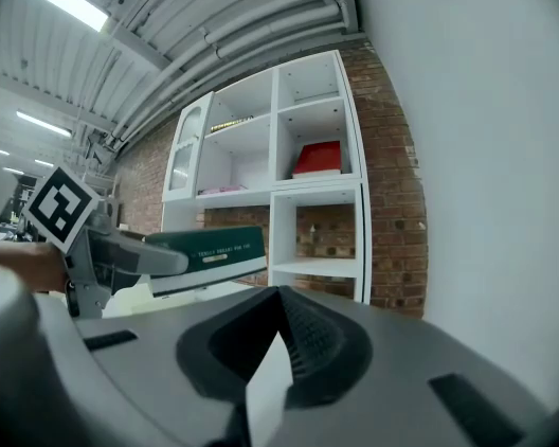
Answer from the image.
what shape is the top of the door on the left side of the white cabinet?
the door's panel has a rounded, arched top.
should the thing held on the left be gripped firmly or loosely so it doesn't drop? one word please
firmly
Check which of the spot near 212,250 and the surface at 354,195 is farther from the camera.
The surface at 354,195
In this image, is the surface at 354,155 over 90 centimetres away from the camera?
No
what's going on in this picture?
a gripper's wide-angle camera looks up at a white shelving unit against a brick wall, with a dark green book held by another gripper on the left.
For this image, determine the depth of the surface at 287,250. Round it. Write numbers in words.
Sixty-two centimetres
